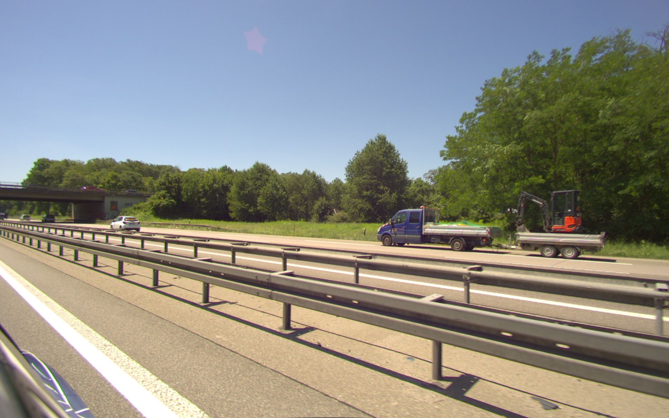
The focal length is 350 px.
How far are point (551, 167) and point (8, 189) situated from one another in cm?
8650

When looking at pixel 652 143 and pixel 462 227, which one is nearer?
pixel 462 227

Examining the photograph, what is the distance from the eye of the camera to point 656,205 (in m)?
23.6

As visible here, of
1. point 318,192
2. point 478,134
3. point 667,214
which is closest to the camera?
point 667,214

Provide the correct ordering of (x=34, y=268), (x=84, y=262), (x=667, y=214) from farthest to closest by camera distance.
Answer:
(x=667, y=214) → (x=84, y=262) → (x=34, y=268)

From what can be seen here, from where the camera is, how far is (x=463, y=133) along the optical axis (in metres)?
33.2

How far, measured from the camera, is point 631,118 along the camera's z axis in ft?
67.2

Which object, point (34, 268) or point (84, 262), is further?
point (84, 262)

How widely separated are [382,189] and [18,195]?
2743 inches

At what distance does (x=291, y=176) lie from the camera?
79448mm

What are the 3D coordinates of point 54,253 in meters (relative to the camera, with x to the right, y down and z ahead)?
(-10.68, 1.70, 13.50)

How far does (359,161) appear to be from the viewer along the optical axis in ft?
184

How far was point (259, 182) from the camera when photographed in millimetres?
75114

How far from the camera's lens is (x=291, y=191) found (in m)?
78.9

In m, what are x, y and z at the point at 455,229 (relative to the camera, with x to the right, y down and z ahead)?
(6.69, 1.09, 18.46)

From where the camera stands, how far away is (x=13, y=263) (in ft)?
34.1

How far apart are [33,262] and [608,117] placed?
2881 cm

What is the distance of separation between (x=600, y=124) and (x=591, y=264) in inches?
488

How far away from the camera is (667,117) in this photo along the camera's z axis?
63.3ft

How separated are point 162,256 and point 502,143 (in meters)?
23.8

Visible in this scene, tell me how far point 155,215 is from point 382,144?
178ft

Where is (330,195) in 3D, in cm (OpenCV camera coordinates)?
(36, -263, 7724)

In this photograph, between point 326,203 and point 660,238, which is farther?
point 326,203
